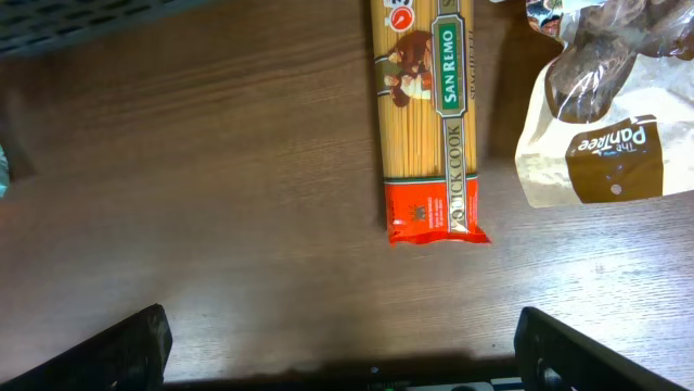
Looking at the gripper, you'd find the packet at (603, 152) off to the right in this shot.
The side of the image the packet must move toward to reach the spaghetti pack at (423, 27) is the left.
